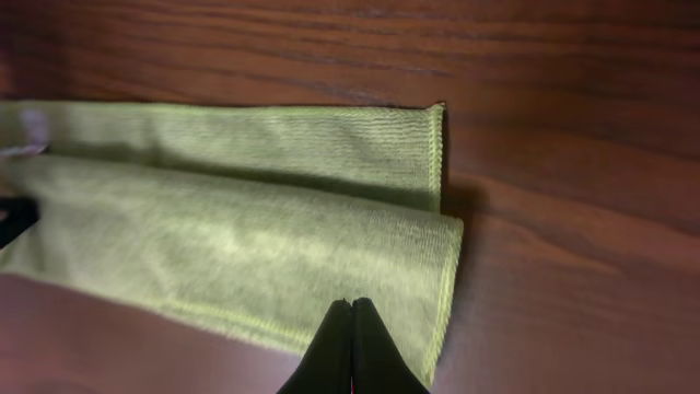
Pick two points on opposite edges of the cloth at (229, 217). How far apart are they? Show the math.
Real size ~ 13.3 cm
Edges: (228, 335), (231, 108)
Size in pixels = sqrt((231 - 228)**2 + (335 - 108)**2) = 227 px
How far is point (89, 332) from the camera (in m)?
0.266
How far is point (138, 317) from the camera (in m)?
0.243
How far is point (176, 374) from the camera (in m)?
0.242
